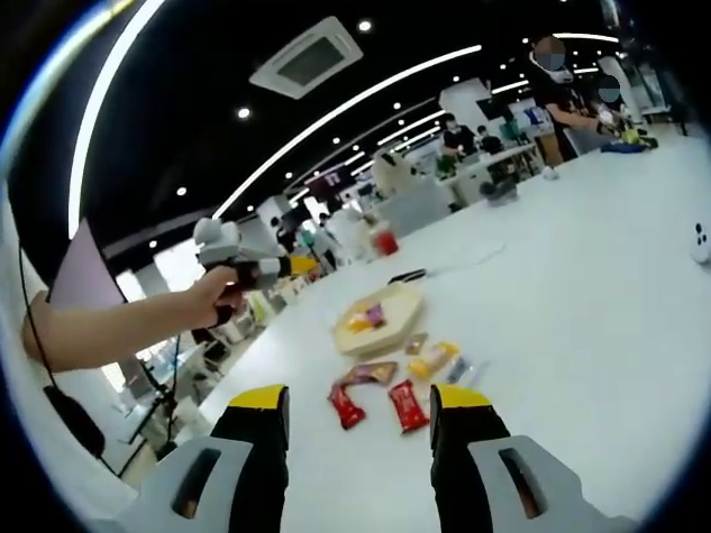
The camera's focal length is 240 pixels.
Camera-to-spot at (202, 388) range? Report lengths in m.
It's roughly 1.76 metres from the lens.
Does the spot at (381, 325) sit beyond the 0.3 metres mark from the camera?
Yes.
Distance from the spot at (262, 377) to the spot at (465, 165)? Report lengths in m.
About 3.62 metres apart.
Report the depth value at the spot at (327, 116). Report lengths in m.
Somewhere near 3.33 metres.
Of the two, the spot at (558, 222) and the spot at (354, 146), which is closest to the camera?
The spot at (558, 222) is closest.
